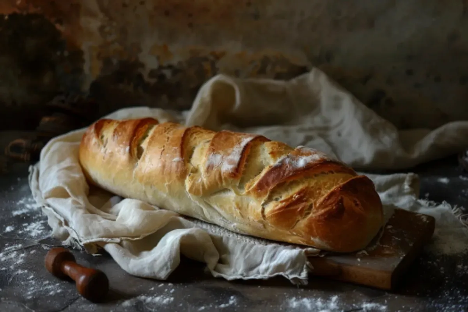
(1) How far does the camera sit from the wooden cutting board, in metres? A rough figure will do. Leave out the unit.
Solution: 0.75
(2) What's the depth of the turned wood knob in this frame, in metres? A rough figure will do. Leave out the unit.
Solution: 0.73
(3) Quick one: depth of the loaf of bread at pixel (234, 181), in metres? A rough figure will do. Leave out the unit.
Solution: 0.80
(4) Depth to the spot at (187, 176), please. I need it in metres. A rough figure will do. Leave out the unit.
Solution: 0.83
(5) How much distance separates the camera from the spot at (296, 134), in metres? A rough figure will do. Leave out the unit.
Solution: 1.08
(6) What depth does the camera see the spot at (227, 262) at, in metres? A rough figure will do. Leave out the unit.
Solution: 0.77
